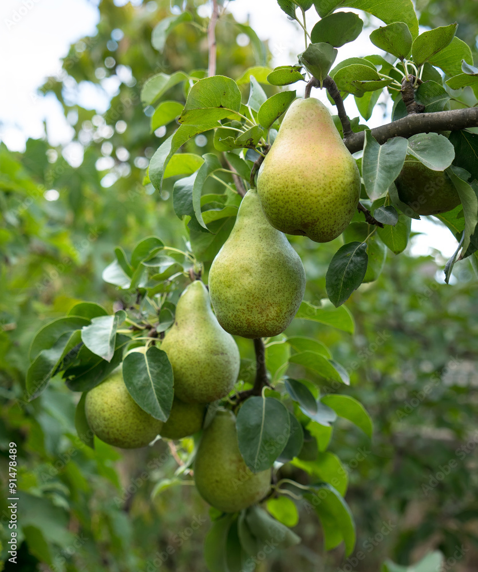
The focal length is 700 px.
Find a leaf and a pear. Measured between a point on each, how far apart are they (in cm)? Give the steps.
Leaf: pixel (150, 381), depth ≈ 51.5 cm
Pear: pixel (256, 275), depth ≈ 47.0 cm
Difference in the image plane ≈ 10.8 cm
Depth difference = 51.5 − 47.0 = 4.5 cm
Distance = √(difference in the image plane² + depth difference²) = √(10.8² + 4.5²) = 11.7 cm
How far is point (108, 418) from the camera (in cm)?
53.6
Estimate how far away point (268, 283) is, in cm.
46.9
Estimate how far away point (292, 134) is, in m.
0.45
